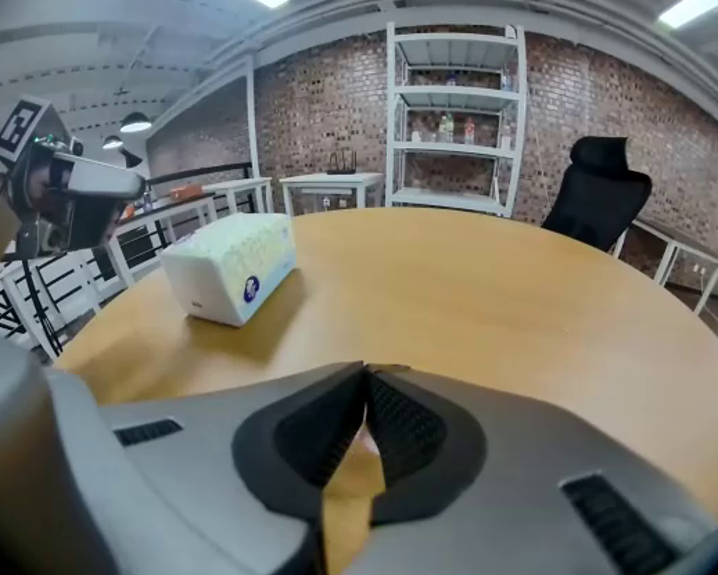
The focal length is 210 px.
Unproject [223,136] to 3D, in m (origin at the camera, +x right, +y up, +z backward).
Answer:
(-2.271, 2.419, -2.590)

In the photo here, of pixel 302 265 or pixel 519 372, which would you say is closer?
pixel 519 372

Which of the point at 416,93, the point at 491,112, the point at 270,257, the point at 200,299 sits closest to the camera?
the point at 200,299

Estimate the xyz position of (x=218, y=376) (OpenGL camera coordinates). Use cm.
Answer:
(-10.8, -7.1, -14.3)

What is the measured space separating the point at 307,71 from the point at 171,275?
2.916 m

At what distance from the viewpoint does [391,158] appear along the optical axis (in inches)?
53.66

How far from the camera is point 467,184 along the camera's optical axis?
175.3 cm

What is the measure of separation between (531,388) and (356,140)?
2.455 m

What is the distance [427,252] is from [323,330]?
22.3 cm

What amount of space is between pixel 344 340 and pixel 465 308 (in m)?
0.132

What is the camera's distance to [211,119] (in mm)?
2519

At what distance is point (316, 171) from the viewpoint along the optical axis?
2.306m

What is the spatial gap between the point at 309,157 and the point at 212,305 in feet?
8.738

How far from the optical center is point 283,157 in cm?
237.3

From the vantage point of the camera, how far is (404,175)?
189.3 centimetres

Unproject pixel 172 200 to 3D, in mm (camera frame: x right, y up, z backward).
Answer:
(-1301, 563, -1099)

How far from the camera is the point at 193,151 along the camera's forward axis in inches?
120.16

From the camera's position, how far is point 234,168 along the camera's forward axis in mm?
2320

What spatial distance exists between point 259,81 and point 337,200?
2.069m

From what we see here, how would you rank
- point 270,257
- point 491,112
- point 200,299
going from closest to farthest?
point 200,299, point 270,257, point 491,112

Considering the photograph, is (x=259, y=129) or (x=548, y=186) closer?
(x=548, y=186)

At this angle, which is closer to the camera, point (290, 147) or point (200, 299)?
point (200, 299)

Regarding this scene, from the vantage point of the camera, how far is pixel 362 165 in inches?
81.26
